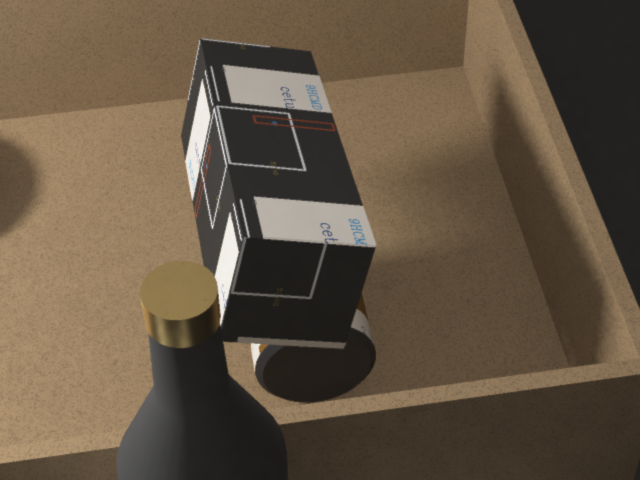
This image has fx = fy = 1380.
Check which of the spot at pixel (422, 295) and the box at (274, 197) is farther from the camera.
spot at pixel (422, 295)
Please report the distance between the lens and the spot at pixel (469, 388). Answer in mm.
719
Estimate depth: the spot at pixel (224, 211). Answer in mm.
752
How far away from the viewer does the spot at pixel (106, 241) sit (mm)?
951
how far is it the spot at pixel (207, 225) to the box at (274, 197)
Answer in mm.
71
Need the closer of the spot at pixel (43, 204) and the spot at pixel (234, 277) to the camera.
spot at pixel (234, 277)
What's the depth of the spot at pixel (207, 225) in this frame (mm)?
795
